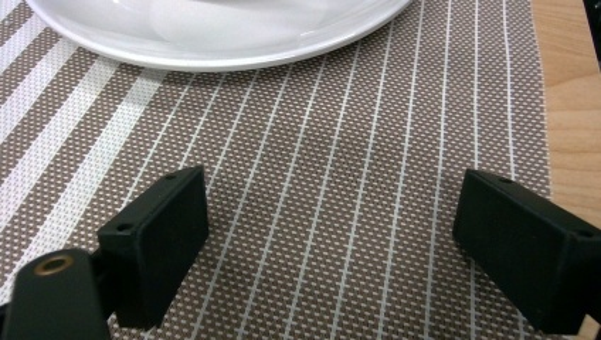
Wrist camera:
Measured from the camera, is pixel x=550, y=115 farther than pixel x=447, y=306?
yes
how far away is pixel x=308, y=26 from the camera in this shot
134 mm
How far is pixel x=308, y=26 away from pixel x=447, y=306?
119 mm
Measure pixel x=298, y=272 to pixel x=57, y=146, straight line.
101 mm
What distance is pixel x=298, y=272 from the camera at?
95 mm
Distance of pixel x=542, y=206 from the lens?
66 mm
